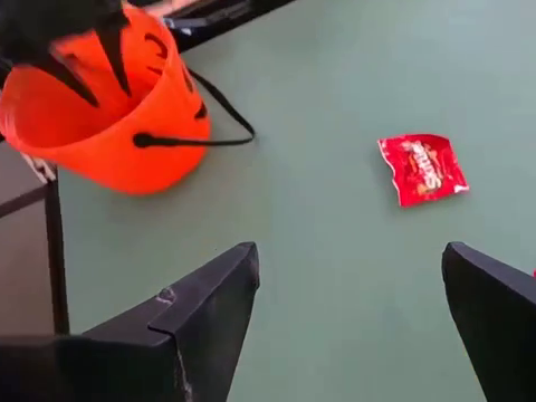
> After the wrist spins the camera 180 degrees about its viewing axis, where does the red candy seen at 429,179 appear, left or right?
left
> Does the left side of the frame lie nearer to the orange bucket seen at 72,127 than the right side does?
yes
